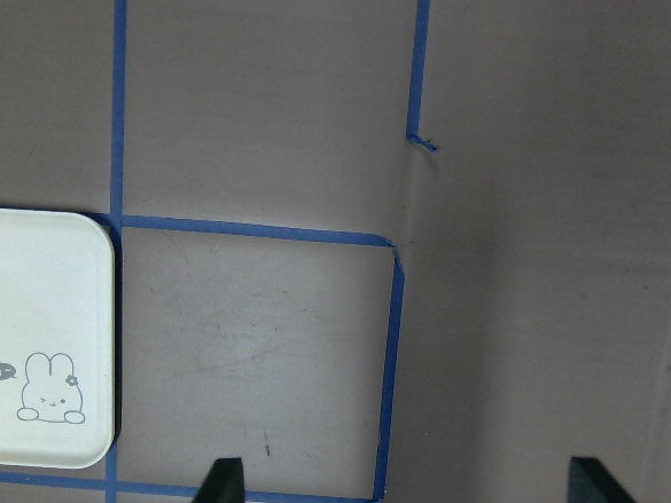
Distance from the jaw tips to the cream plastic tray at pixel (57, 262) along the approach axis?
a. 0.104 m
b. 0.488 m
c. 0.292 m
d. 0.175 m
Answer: c
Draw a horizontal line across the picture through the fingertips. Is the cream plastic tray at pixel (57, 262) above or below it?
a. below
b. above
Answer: b
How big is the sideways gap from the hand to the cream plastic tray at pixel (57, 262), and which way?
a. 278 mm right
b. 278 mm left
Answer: b
